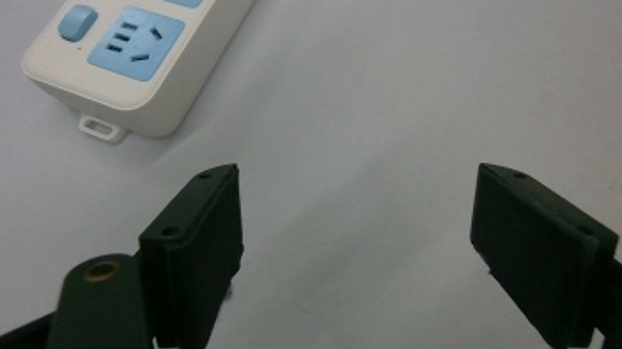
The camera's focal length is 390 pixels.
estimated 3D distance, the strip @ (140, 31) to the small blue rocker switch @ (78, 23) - 3 cm
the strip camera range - 17 cm
